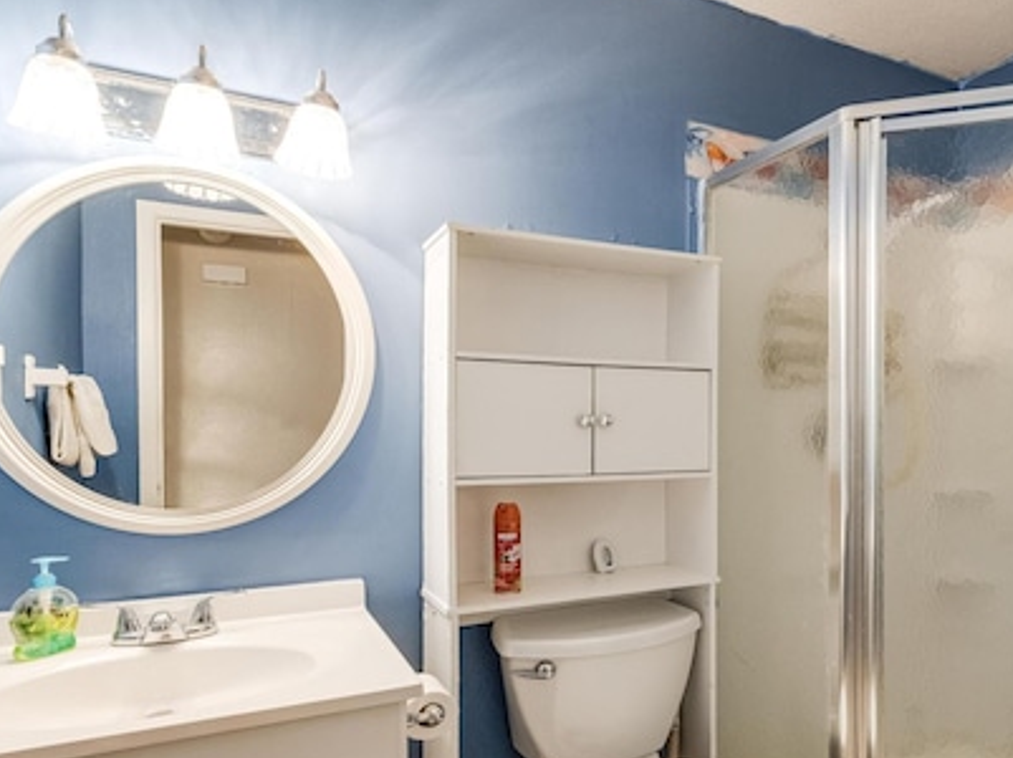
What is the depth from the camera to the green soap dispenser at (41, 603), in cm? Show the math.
Opposite edges: (44, 555), (44, 657)
True size parallel to the image plane: about 17.6 cm
Size in the image = 657 - 555 = 102 px
Focal length: about 670 px
Distance = focal length * true size / size in the image = 670 * 17.6 / 102 = 115.6 cm
